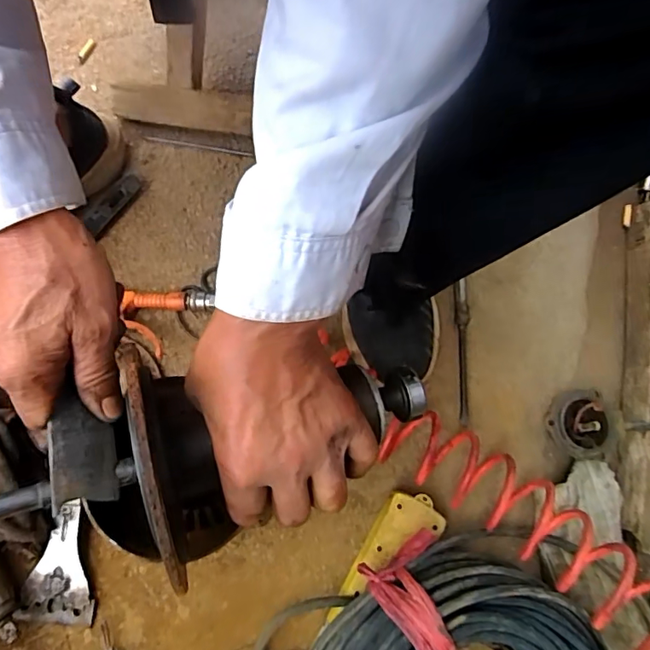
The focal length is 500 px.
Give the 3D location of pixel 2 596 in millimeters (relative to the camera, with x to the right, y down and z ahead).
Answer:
(-286, 241, 433)

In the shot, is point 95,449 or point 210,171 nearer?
point 95,449

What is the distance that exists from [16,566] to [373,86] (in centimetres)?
51.9

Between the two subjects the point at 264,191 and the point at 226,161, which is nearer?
the point at 264,191

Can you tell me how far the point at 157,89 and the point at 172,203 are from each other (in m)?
0.14

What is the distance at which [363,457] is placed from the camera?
29.7 centimetres

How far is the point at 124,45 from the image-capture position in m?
0.64

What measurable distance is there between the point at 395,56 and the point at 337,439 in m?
0.19

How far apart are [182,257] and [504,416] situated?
396 millimetres

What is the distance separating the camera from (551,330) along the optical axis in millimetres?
565

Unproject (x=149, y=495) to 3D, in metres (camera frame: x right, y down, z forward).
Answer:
(-0.081, 0.079, 0.229)

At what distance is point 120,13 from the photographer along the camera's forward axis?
653 mm

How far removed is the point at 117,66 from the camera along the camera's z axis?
63.3cm

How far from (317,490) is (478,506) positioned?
294mm

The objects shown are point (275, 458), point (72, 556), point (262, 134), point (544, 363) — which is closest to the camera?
point (262, 134)

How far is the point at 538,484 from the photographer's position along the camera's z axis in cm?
47.4

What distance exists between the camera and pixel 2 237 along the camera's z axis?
249 millimetres

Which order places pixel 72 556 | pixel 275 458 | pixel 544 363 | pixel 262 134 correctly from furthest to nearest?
pixel 544 363
pixel 72 556
pixel 275 458
pixel 262 134

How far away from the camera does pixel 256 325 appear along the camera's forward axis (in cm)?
25.8

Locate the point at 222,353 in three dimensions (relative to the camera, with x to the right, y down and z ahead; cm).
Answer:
(-5.5, 1.5, 26.6)

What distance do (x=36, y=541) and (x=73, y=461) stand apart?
0.25 meters

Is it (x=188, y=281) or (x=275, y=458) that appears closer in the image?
(x=275, y=458)

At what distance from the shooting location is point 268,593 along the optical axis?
1.566ft
